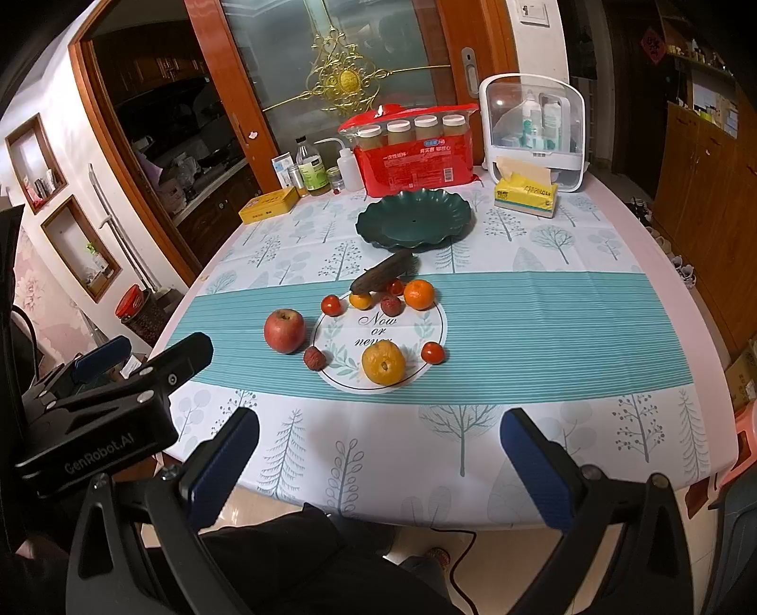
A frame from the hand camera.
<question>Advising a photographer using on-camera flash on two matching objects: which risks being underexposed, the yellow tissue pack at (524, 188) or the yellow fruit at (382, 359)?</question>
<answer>The yellow tissue pack</answer>
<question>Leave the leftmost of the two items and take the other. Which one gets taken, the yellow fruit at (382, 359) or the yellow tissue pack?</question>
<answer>The yellow tissue pack</answer>
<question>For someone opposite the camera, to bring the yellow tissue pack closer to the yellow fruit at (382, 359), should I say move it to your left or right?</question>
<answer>Right</answer>
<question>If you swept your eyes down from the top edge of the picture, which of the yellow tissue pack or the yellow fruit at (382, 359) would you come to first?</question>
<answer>The yellow tissue pack</answer>
